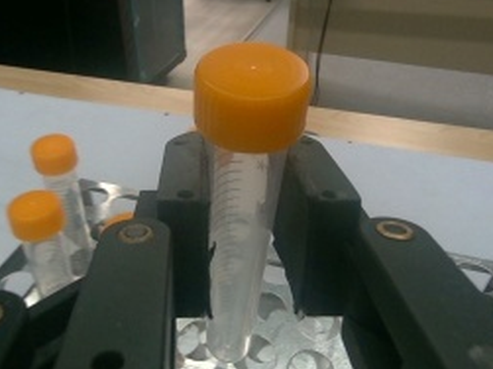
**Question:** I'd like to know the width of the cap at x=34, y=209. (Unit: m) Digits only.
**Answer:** 0.020

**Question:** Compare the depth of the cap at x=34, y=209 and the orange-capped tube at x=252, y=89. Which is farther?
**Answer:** cap

